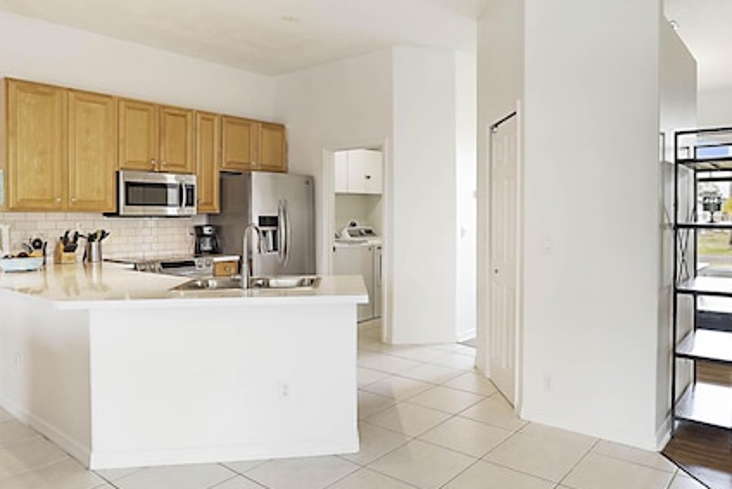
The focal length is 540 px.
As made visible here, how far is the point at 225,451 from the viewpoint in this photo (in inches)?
120

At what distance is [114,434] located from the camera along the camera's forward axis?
9.90 feet

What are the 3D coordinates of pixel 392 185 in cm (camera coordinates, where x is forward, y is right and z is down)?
(536, 28, -59)

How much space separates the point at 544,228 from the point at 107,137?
3950mm

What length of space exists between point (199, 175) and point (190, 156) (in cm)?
21

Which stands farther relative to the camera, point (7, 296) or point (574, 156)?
point (7, 296)

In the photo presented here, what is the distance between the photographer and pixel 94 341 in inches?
117

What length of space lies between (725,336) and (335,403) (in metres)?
2.64

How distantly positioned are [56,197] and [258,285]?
8.38 feet

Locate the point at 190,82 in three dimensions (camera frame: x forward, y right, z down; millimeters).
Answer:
(5975, -1852, -1745)

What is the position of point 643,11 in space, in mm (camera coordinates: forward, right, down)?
(2908, 1578, -1328)

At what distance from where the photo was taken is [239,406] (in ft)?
10.0

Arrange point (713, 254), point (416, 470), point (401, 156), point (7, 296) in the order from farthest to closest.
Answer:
point (713, 254) > point (401, 156) > point (7, 296) > point (416, 470)

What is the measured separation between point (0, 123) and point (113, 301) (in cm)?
277

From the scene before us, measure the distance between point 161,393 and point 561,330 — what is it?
91.3 inches

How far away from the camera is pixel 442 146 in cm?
541

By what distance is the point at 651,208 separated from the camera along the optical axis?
2923 millimetres

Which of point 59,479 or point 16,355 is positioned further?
point 16,355

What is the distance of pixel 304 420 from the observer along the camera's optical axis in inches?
121

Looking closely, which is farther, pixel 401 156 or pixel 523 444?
pixel 401 156

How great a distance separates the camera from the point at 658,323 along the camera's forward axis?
2964mm

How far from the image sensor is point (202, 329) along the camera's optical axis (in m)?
3.02

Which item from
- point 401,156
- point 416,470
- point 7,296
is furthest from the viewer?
point 401,156
